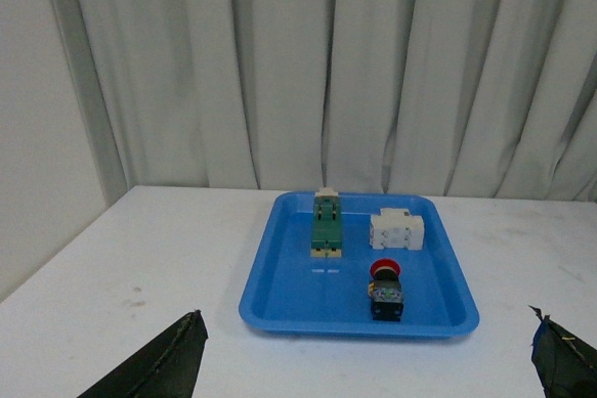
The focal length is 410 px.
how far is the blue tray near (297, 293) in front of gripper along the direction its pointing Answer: I'd say 33 cm.
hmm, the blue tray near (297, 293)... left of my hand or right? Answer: I'm going with left.
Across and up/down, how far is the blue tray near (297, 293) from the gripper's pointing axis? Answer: The gripper should go 5 cm left and 25 cm down.
